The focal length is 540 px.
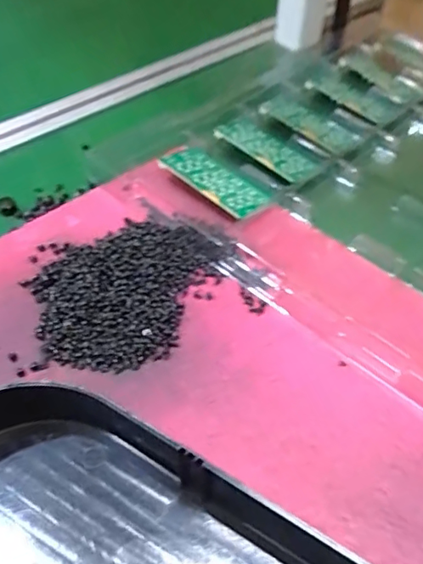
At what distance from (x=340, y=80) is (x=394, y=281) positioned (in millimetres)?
289

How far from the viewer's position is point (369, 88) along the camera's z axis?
0.580 meters

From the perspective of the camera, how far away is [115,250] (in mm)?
402

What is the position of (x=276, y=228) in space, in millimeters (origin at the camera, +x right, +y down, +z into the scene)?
(52, -42, 431)

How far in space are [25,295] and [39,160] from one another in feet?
0.510

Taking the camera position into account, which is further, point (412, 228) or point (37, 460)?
point (412, 228)

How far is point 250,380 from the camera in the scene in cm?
34.6

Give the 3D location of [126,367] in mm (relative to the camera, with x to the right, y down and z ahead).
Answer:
(-54, 55, 350)

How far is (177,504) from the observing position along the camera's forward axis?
0.941 feet

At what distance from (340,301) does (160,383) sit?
14.1 cm

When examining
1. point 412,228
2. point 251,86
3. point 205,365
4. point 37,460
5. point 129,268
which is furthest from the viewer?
point 251,86

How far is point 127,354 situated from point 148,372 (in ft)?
0.059

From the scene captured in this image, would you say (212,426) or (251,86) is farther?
(251,86)

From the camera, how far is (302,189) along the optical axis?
0.455 m

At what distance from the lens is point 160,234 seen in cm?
41.7

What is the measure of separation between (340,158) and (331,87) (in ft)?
0.443

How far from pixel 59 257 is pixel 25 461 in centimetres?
16.0

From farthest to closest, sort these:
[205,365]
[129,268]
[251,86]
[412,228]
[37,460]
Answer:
[251,86] > [412,228] > [129,268] > [205,365] > [37,460]

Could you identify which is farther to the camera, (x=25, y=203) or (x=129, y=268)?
(x=25, y=203)

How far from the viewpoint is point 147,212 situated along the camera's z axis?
0.443 meters

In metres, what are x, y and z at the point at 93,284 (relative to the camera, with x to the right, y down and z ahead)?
(-0.081, 0.002, 0.383)

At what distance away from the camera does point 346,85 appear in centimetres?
58.7

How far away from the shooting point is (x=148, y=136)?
1.621ft
